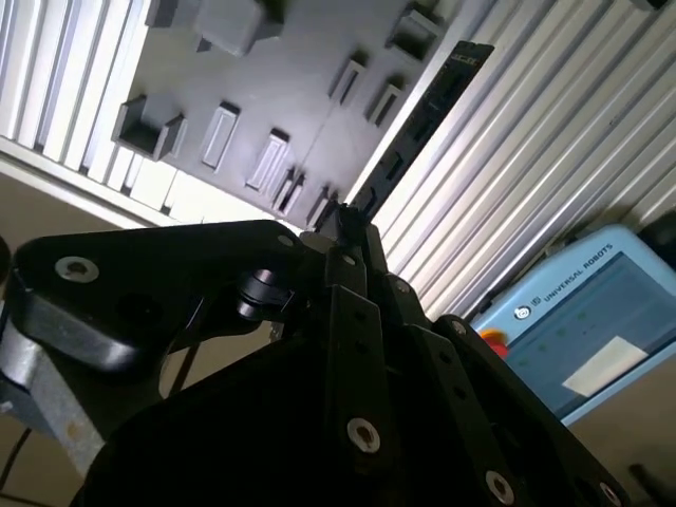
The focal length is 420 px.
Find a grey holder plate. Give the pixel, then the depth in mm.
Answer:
[292,75], 342 mm

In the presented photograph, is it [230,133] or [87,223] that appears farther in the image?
[87,223]

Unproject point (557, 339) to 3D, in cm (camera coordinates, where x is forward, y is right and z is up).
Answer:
(45.3, 24.1, -9.5)

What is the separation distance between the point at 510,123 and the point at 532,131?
0.023 metres

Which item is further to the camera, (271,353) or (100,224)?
(100,224)

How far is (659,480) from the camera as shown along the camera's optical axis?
6.639 ft

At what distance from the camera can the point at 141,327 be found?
6.8cm

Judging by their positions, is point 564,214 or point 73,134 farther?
point 564,214

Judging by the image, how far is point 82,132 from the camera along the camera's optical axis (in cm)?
37.0

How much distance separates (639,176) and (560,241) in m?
0.092

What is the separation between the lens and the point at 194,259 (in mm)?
87

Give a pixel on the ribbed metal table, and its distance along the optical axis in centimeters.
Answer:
[548, 158], 38.8 centimeters

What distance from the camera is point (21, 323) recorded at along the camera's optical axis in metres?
0.066

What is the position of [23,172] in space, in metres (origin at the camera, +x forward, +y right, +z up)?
(0.385, -0.291, 0.074)

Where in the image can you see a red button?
(492,341)

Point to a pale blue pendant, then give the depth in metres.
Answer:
(592, 316), 0.438 metres

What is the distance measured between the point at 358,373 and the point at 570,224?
0.422m

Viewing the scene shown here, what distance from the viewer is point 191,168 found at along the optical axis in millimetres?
378

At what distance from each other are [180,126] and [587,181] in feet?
1.253

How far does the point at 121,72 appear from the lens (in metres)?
0.346

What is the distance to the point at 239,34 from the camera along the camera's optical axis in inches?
8.16
